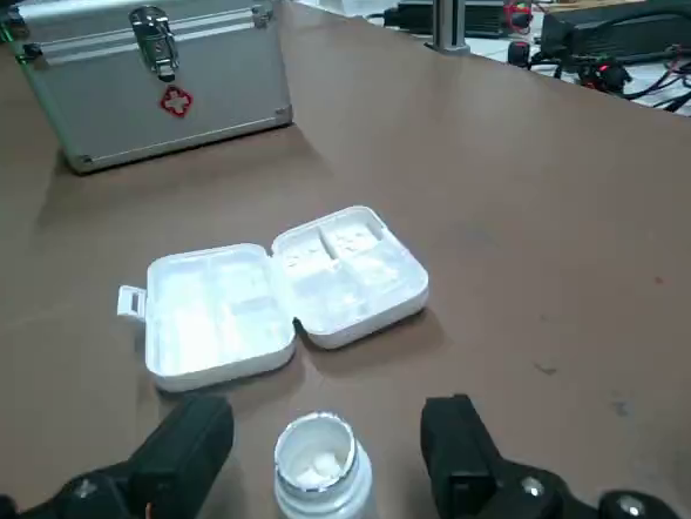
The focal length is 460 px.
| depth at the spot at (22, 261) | 36 cm |
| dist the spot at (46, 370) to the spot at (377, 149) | 34 cm |
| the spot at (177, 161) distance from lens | 50 cm |
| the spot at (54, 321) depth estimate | 30 cm |
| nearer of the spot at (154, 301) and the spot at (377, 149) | the spot at (154, 301) |
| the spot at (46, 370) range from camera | 26 cm |
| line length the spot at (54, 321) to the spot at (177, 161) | 25 cm |
